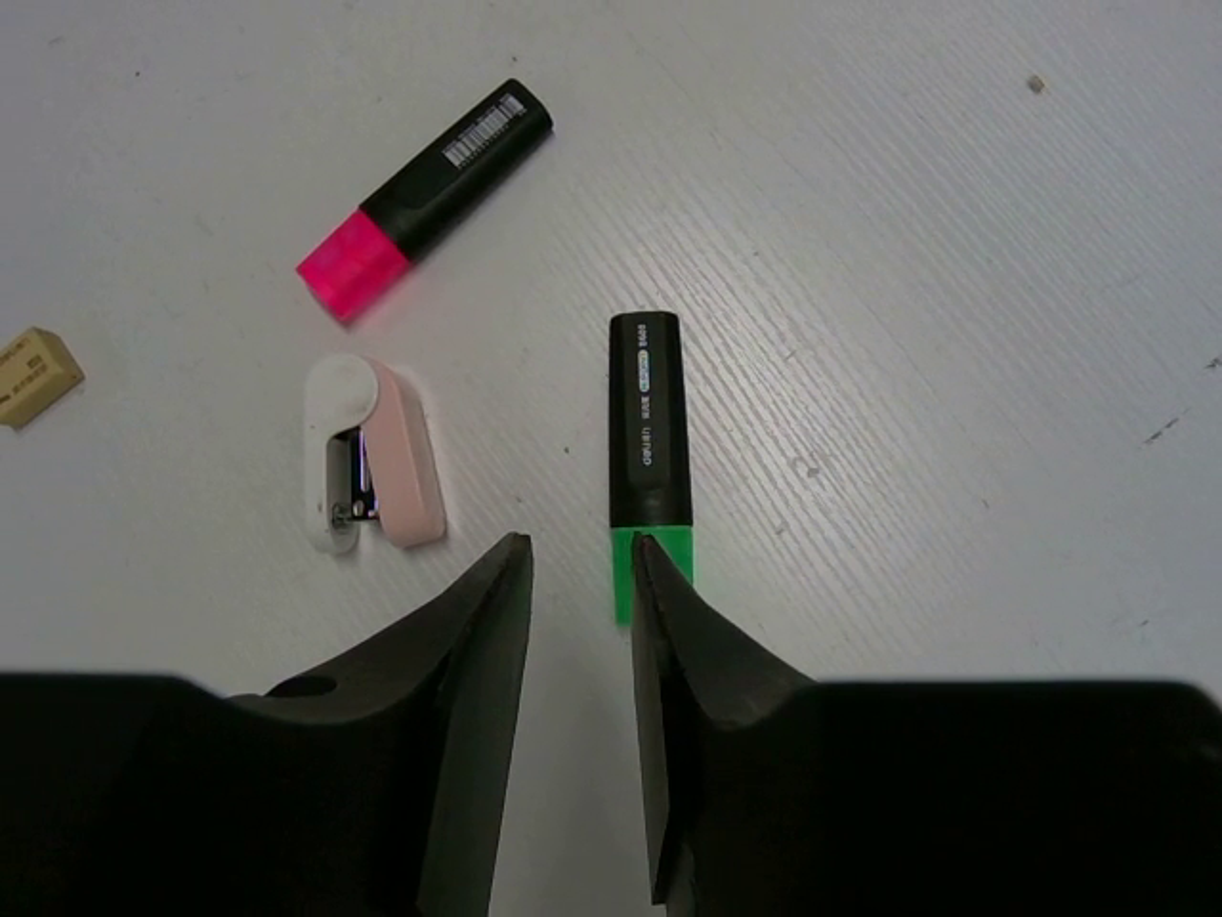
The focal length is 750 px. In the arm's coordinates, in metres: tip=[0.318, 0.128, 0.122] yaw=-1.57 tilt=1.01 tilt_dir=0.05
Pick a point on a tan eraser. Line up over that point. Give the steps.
Tan eraser: at (41, 371)
Going straight down, the gripper lands at: (617, 557)
Offset right in the image ≈ -0.214 m
Offset up in the image ≈ 0.067 m
Image right, in the arm's axes = (cos(yaw), sin(yaw)) = (cos(-1.57), sin(-1.57)) = (0.001, -1.000)
Image up, in the arm's axes = (-sin(yaw), cos(yaw)) = (1.000, 0.001)
Move = offset right · image right + offset up · image up = -0.214 · (0.001, -1.000) + 0.067 · (1.000, 0.001) = (0.067, 0.214) m
Goal = tip + move = (0.318, 0.128) + (0.067, 0.214) = (0.385, 0.342) m
Length of the move = √(0.067² + 0.214²) = 0.224 m
Lined up before the move (within 0.02 m)? 0.224 ≥ 0.02, so no
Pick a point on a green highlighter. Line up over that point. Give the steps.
Green highlighter: at (652, 476)
Going straight down, the gripper lands at: (617, 557)
Offset right in the image ≈ 0.012 m
Offset up in the image ≈ 0.026 m
Image right, in the arm's axes = (cos(yaw), sin(yaw)) = (cos(-1.57), sin(-1.57)) = (0.001, -1.000)
Image up, in the arm's axes = (-sin(yaw), cos(yaw)) = (1.000, 0.001)
Move = offset right · image right + offset up · image up = 0.012 · (0.001, -1.000) + 0.026 · (1.000, 0.001) = (0.026, -0.012) m
Goal = tip + move = (0.318, 0.128) + (0.026, -0.012) = (0.344, 0.116) m
Length of the move = √(0.026² + (-0.012)²) = 0.029 m
Lined up before the move (within 0.02 m)? 0.029 ≥ 0.02, so no
